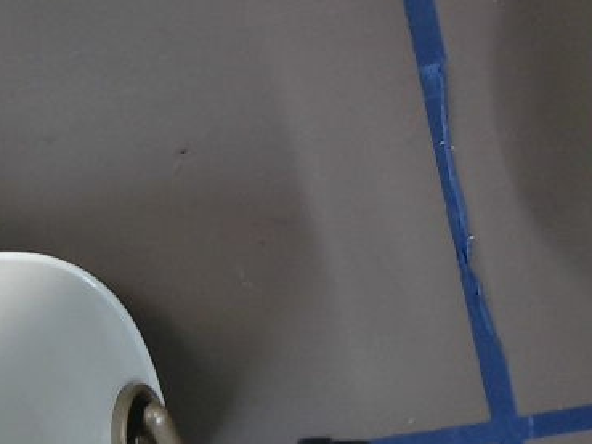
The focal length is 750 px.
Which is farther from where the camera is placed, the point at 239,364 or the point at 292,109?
the point at 239,364

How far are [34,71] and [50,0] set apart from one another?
0.085 ft

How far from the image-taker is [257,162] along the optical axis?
0.877ft

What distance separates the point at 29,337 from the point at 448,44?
16.3 centimetres

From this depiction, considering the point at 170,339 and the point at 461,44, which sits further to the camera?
the point at 170,339

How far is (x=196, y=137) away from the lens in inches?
10.55

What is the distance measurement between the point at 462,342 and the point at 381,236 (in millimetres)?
49

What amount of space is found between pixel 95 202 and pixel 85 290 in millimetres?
37

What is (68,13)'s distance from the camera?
0.26 m

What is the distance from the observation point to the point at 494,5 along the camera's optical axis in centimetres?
24.3

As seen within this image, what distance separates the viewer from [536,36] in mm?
244

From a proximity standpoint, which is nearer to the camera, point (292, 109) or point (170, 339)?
point (292, 109)

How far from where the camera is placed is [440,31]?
0.813ft

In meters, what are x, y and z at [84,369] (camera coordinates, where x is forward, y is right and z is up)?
(0.235, -0.067, -0.047)

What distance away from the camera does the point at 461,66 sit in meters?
0.25

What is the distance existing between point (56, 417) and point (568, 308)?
17.4 cm

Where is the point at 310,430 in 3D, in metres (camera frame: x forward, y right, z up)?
(0.290, 0.006, -0.081)

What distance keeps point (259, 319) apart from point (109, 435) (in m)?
0.07

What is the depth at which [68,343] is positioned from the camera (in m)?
0.23

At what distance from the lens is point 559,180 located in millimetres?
254

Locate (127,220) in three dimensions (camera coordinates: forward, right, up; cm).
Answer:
(27.9, -6.3, 0.1)
